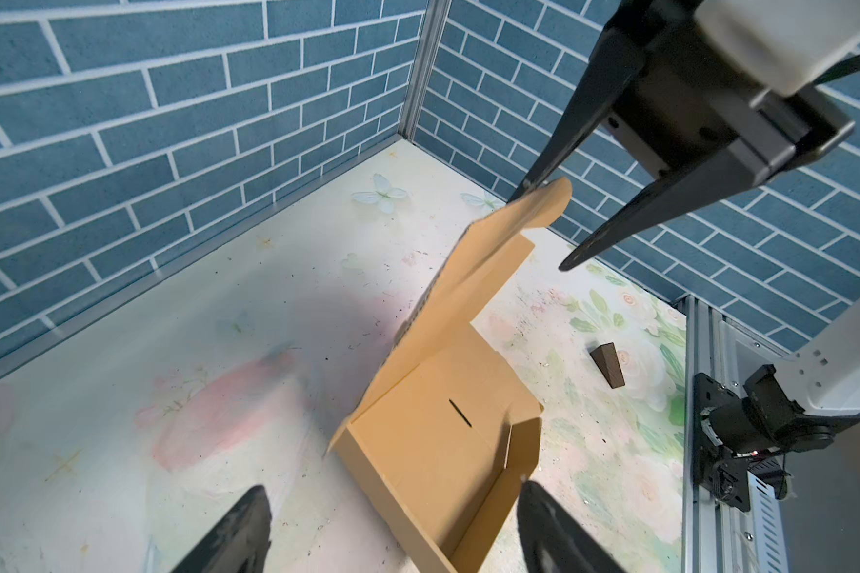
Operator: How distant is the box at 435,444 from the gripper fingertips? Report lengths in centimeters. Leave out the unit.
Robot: 31.2
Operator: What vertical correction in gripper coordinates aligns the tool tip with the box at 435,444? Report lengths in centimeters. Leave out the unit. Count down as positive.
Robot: 22.5
